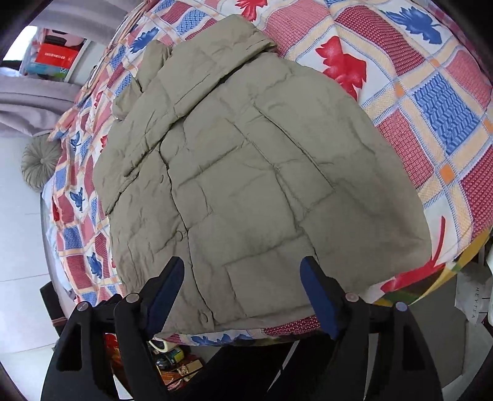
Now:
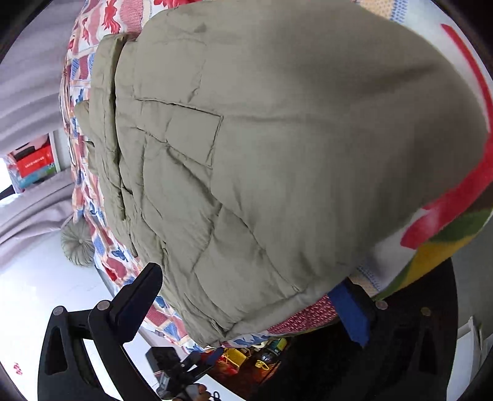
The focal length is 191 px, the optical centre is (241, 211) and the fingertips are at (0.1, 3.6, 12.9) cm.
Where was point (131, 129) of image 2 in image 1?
[227, 121]
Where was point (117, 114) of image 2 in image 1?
[216, 95]
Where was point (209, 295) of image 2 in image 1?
[236, 292]
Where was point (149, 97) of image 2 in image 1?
[275, 121]
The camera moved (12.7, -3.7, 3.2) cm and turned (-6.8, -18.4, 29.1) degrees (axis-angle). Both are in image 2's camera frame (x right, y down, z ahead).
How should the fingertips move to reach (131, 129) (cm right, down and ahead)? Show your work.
Match in image 1: (227, 121)
Lens distortion: too large to triangulate
Depth ≈ 19.4 cm
Right of the camera ≈ -13.8 cm
Down from the camera ≈ -10.3 cm
From the fingertips = (right, down, depth) - fingertips = (-13.8, -10.3, 19.4) - (0.1, 3.6, 12.9) = (-13.9, -13.9, 6.5) cm
Between the fingers? no
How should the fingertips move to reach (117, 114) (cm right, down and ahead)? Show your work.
Match in image 1: (216, 95)
Lens distortion: too large to triangulate
Depth ≈ 20.5 cm
Right of the camera ≈ -17.8 cm
Down from the camera ≈ -14.0 cm
From the fingertips = (right, down, depth) - fingertips = (-17.8, -14.0, 20.5) - (0.1, 3.6, 12.9) = (-17.9, -17.6, 7.6) cm
Between the fingers? no
